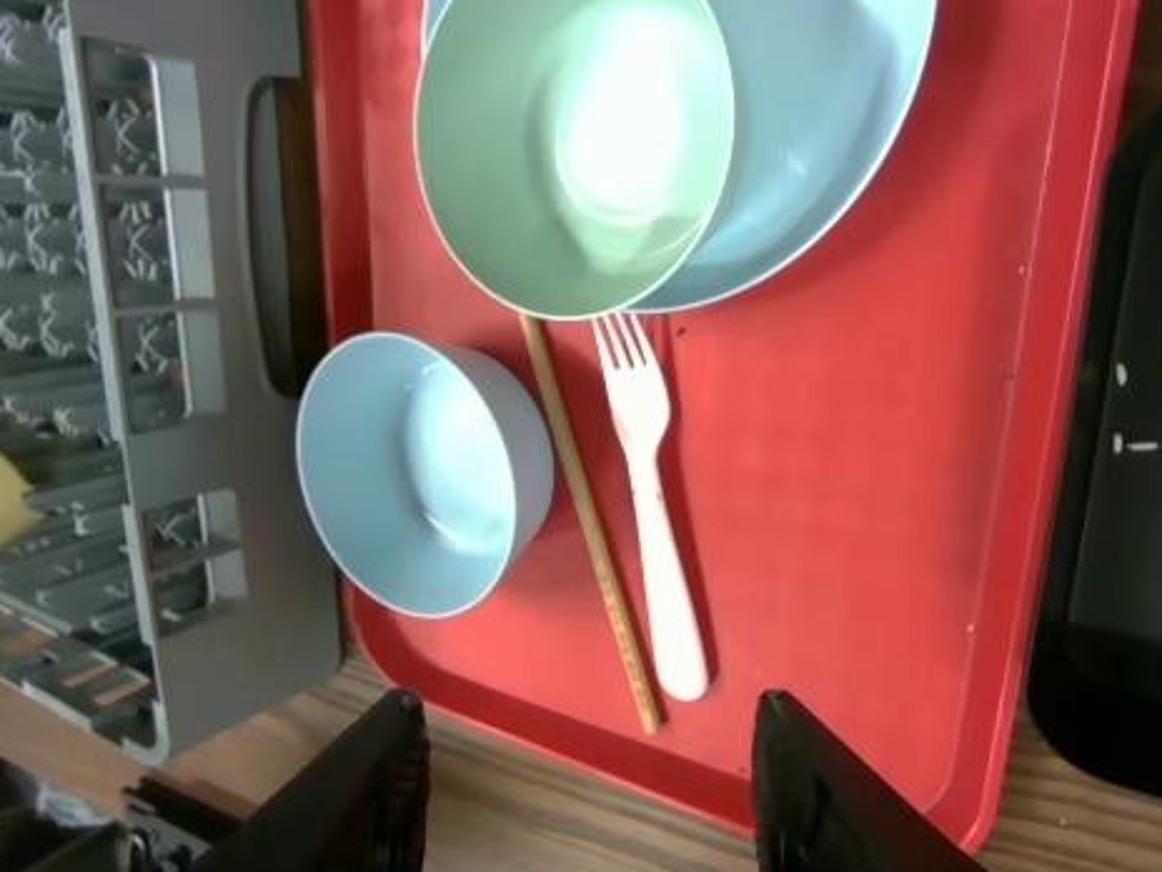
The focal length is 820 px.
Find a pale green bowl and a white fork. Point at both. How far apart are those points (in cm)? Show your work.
Pale green bowl: at (577, 88), depth ≈ 29.9 cm
White fork: at (637, 392), depth ≈ 30.9 cm
Gap in the image plane ≈ 11.4 cm
Depth gap = 30.9 - 29.9 = 1.0 cm
Total distance = √(gap in the image plane² + depth gap²) = √(11.4² + 1.0²) = 11.4 cm
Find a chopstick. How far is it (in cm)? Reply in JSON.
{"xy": [614, 602], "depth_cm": 33.8}
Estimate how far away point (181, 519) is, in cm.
37.4
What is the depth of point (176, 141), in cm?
33.8
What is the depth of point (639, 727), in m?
0.352
